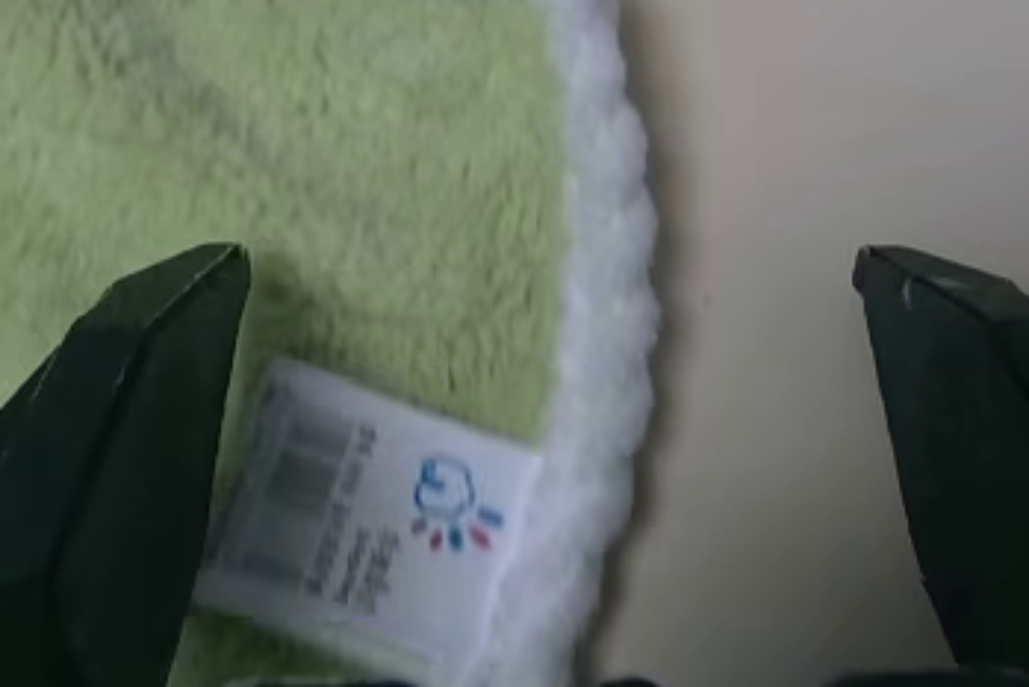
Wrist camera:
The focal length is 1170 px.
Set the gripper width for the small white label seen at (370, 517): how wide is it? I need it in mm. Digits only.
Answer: 32
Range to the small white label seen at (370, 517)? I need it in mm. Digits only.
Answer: 131
